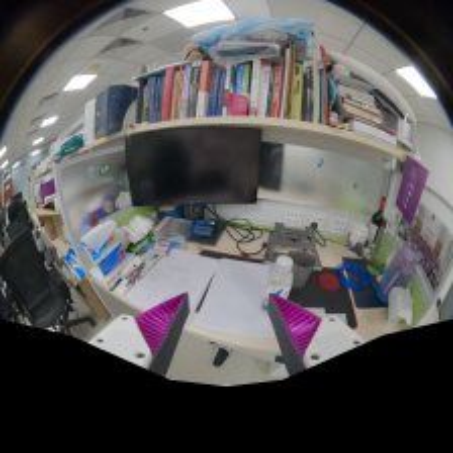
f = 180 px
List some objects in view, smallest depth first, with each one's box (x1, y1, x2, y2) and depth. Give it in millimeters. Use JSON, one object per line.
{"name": "clear plastic bottle", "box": [261, 257, 293, 313], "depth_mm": 355}
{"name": "black desk mat", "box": [344, 257, 386, 309], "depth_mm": 426}
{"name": "book", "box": [289, 63, 303, 121], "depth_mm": 440}
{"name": "book", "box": [196, 61, 212, 117], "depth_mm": 457}
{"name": "white paper sheet", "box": [194, 259, 275, 338], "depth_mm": 482}
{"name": "blue cable coil", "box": [336, 263, 370, 291], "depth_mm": 506}
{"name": "book", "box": [186, 61, 202, 117], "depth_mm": 509}
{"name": "red round coaster", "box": [320, 273, 340, 291], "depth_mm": 523}
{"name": "gray cup", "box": [289, 251, 315, 289], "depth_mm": 531}
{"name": "book", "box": [214, 69, 231, 115], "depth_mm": 535}
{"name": "book", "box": [160, 67, 176, 121], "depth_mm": 544}
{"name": "book", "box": [206, 69, 220, 117], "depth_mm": 552}
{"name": "white paper sheet", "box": [127, 249, 218, 324], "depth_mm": 572}
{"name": "black monitor", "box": [125, 127, 261, 206], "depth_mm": 658}

